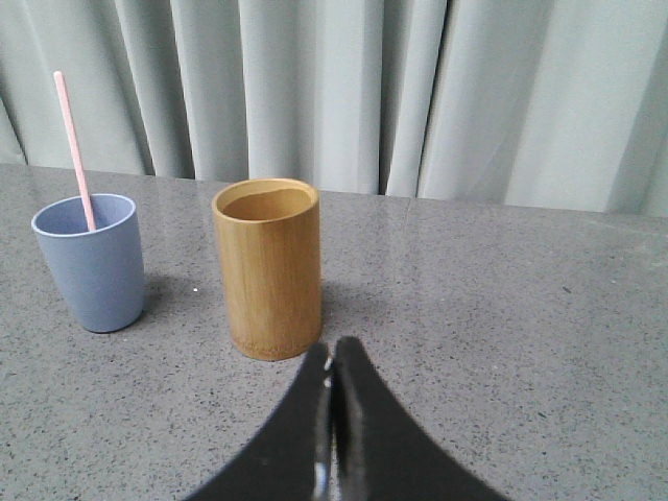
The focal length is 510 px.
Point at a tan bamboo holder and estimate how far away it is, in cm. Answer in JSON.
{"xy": [284, 331], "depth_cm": 40.4}
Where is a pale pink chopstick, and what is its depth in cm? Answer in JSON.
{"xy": [66, 110], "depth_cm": 43.8}
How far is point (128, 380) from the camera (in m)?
0.402
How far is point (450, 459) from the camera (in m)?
0.069
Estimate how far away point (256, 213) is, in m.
0.427
